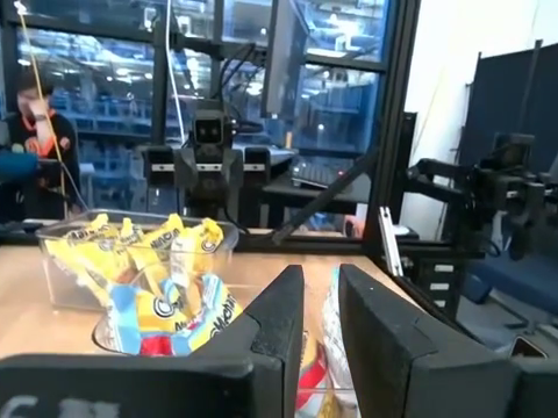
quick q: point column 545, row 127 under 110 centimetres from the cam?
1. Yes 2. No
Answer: 2
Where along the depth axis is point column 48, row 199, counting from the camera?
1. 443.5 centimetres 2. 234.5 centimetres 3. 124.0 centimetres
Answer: 2
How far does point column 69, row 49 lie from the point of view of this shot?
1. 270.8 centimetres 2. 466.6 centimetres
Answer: 1
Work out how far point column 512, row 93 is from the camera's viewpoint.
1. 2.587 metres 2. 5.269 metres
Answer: 1
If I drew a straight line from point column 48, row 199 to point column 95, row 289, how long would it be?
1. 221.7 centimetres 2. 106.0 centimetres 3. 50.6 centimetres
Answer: 1
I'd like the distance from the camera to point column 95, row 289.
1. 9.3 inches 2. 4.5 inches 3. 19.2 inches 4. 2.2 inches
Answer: 3
